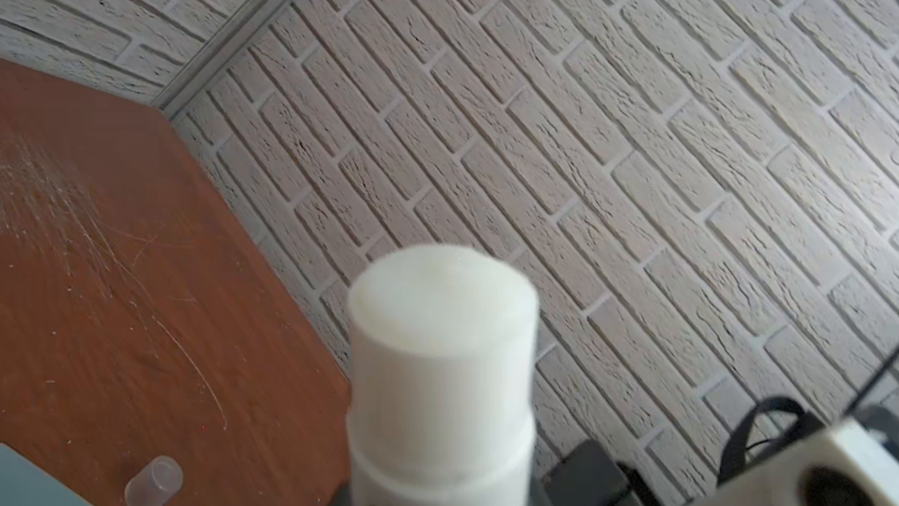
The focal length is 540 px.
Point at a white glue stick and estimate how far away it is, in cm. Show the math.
Location: (439, 304)
Edges: (350, 450), (532, 450)
Size in the image = 532 − 350 = 182 px
Real size ≈ 2.3 cm
Distance = focal length × real size / size in the image = 540 × 2.3 / 182 = 6.8 cm
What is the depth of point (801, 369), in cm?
65.4
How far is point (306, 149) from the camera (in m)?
0.80
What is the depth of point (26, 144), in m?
0.50
